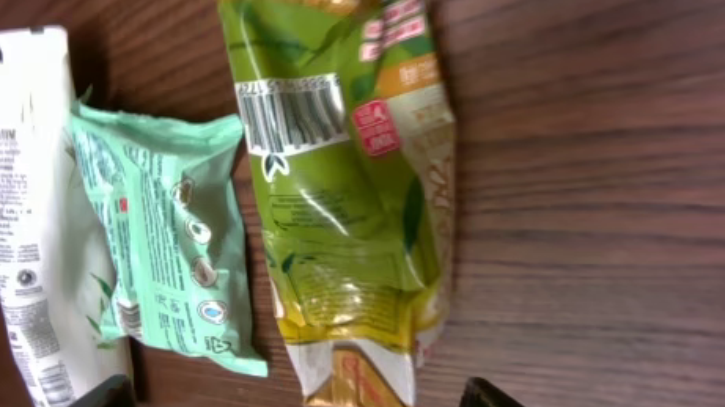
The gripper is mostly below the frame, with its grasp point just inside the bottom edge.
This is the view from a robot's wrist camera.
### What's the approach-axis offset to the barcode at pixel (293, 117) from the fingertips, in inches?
2.3 in ahead.

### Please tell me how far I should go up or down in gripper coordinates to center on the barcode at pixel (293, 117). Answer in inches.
It's 1.6 in up.

